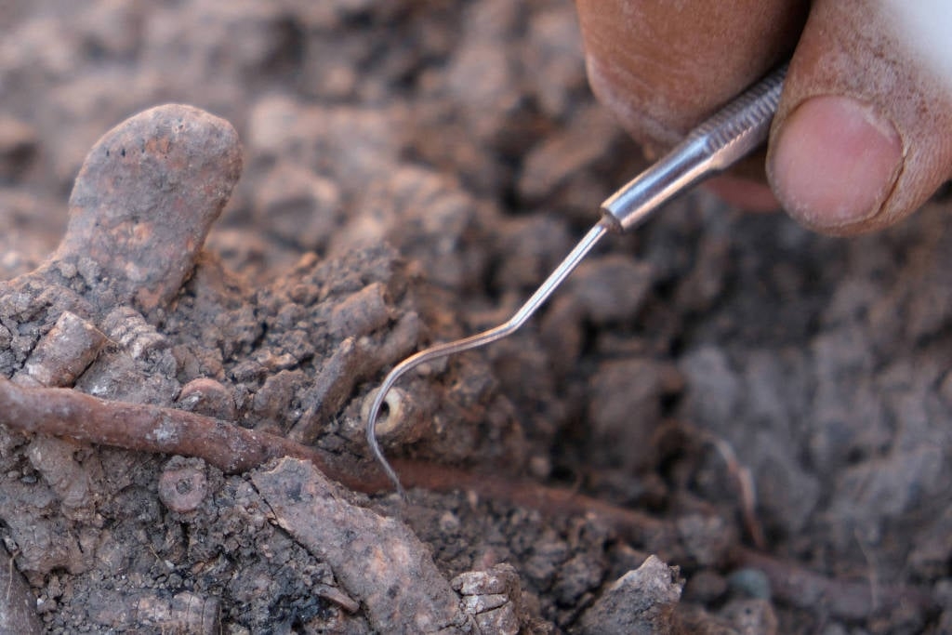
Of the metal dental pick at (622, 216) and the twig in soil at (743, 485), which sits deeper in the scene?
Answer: It's the twig in soil.
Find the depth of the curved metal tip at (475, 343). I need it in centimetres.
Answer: It's 13.8cm away.
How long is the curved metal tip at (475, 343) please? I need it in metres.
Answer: 0.033m or so.
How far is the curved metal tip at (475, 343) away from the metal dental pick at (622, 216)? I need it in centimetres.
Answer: ~2.0cm
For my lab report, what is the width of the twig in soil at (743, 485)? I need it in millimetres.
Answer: Around 2mm, I'd say.
